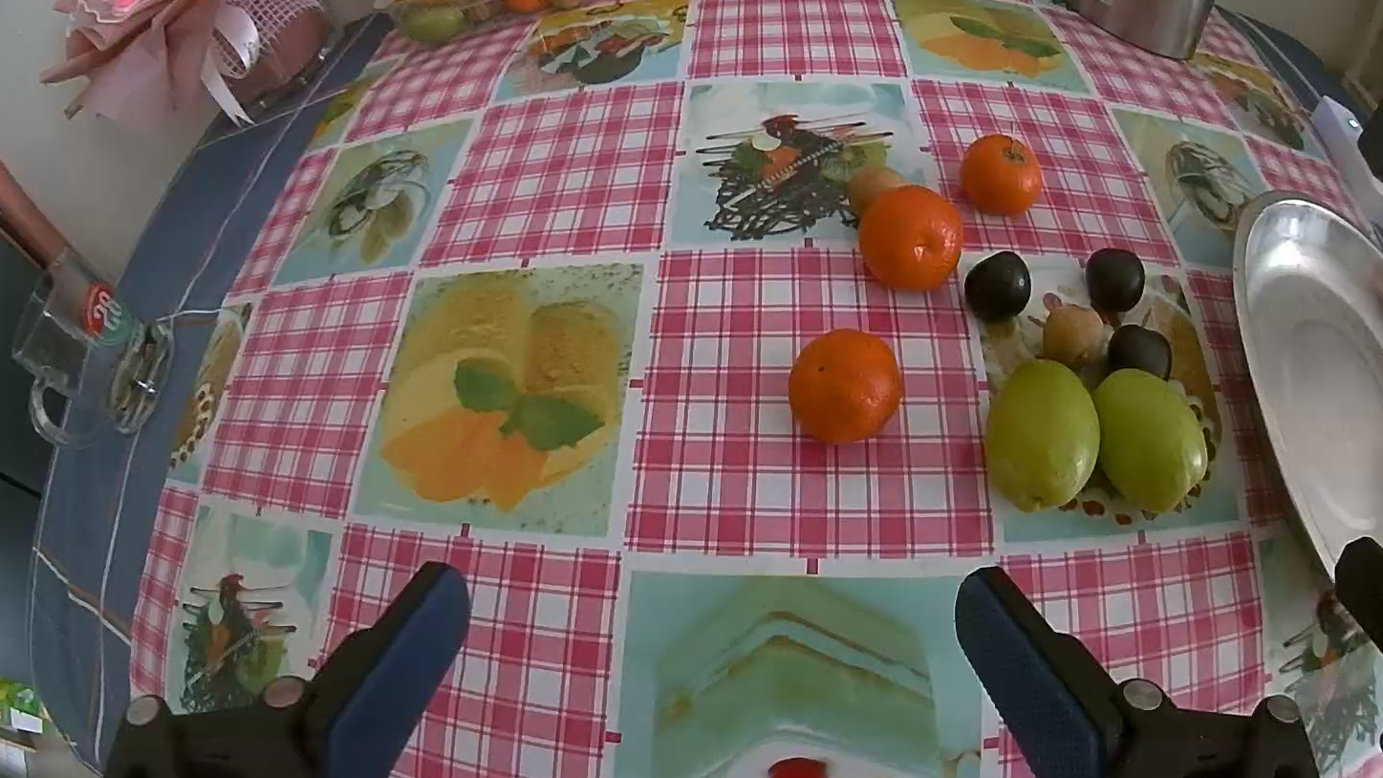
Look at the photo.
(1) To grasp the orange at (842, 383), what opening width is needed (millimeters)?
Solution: 36 millimetres
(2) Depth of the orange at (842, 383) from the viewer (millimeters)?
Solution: 173 millimetres
